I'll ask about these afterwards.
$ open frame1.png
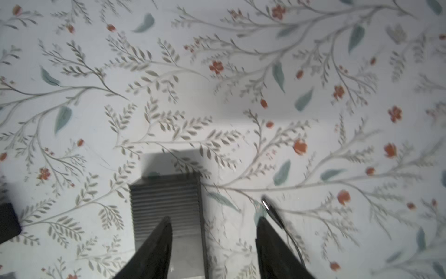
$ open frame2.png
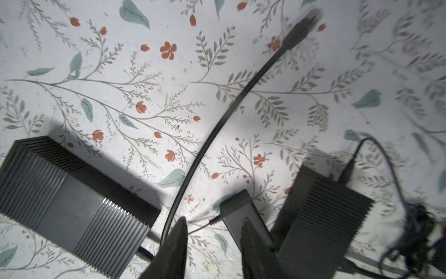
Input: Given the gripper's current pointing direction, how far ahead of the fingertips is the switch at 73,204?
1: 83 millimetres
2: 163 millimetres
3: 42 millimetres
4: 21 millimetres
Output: 3
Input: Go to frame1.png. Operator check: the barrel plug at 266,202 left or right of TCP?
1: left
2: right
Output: 2
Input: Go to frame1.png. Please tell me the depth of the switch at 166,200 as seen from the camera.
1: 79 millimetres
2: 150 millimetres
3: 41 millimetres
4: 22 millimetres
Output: 2
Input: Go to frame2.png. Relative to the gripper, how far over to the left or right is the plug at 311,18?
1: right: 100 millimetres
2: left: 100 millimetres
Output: 1
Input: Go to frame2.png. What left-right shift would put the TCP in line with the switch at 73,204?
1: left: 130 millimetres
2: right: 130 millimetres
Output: 1
